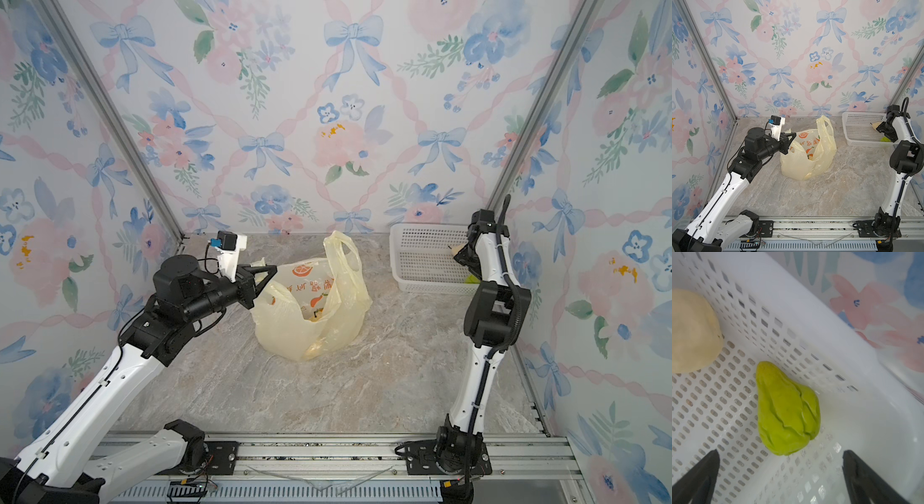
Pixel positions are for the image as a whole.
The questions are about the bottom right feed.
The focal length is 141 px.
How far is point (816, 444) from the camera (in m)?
0.147
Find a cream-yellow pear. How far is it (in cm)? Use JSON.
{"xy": [675, 330], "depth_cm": 11.8}
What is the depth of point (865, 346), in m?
0.081
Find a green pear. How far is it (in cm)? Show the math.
Pixel: (787, 409)
Endpoints: (757, 409), (819, 406)
Apparent size = sqrt((819 - 757)^2 + (409 - 406)^2) = 62 px
True size: about 6.0 cm
Depth = focal length * true size / apparent size = 141 * 6.0 / 62 = 13.6 cm
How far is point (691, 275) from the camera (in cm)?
12.9
